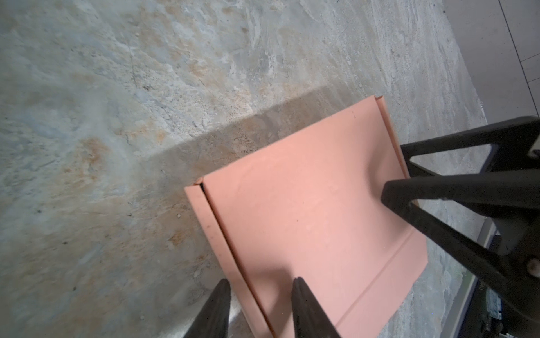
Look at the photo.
Question: Need to align with the paper box at 291,213: what's my horizontal and vertical correction? Use cm.
Answer: 1.8 to the right, 2.7 up

Question: would 4 cm of forward travel leave the gripper short of the paper box at 291,213
Answer: No

